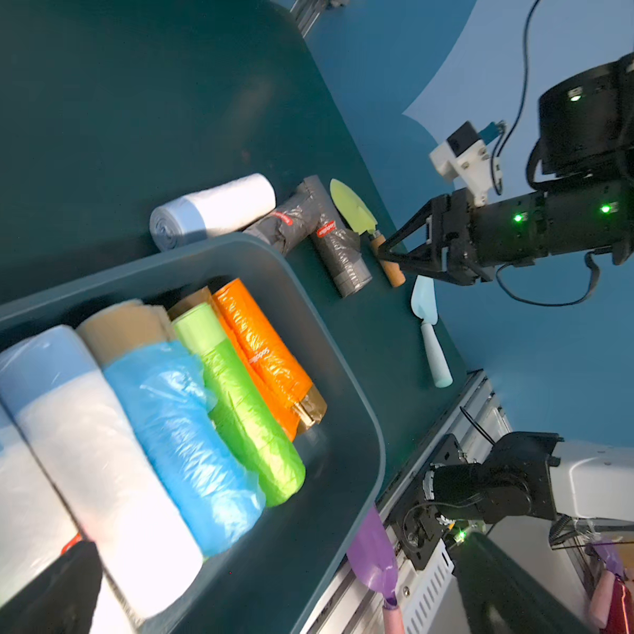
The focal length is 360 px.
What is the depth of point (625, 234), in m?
0.28
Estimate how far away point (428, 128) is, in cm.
59.0
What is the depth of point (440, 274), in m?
0.37
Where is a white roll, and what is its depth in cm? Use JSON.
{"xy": [221, 210], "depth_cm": 34.4}
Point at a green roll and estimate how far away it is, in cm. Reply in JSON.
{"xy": [252, 434], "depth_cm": 25.2}
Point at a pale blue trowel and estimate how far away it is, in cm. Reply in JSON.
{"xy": [421, 300], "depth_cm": 60.2}
